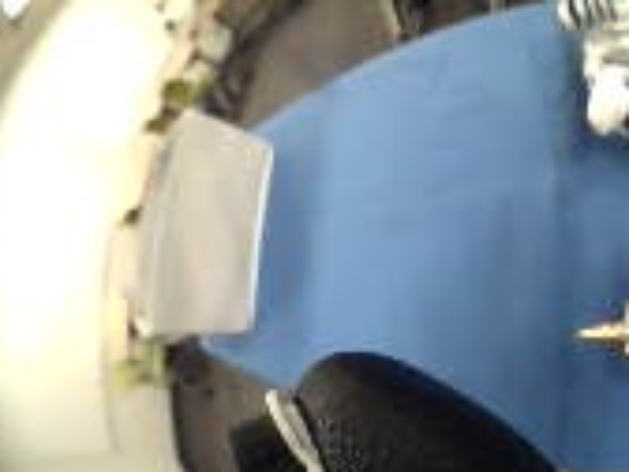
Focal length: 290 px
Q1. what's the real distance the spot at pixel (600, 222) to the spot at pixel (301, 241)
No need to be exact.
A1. About 34 cm.

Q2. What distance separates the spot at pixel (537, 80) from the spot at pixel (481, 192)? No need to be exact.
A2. About 12 cm.

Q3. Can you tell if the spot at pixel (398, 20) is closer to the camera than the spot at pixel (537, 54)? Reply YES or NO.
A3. NO.

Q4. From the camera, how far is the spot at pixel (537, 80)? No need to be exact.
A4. About 20 cm.

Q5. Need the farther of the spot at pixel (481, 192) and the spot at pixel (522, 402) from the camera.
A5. The spot at pixel (481, 192).

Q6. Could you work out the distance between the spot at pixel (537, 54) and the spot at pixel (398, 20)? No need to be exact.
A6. About 139 cm.

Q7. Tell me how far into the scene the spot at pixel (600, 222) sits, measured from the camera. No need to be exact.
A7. About 15 cm.

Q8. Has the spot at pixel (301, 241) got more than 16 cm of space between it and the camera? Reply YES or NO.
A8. YES.

